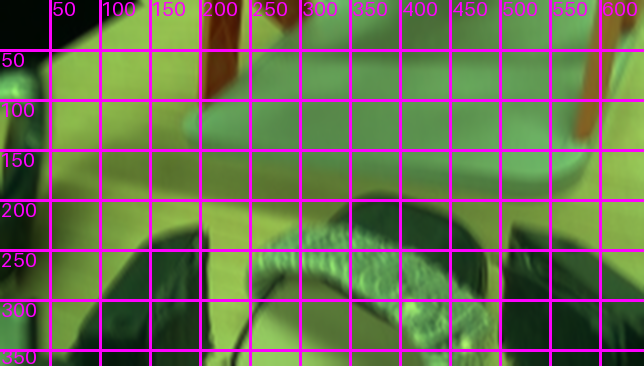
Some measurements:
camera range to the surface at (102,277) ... 29 cm
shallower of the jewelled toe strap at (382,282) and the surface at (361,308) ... The jewelled toe strap at (382,282)
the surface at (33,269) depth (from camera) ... 31 cm
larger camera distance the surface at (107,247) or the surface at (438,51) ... The surface at (438,51)
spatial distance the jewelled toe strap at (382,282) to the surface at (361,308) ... 4 cm
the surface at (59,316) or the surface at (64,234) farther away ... The surface at (64,234)
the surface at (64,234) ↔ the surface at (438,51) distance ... 25 cm
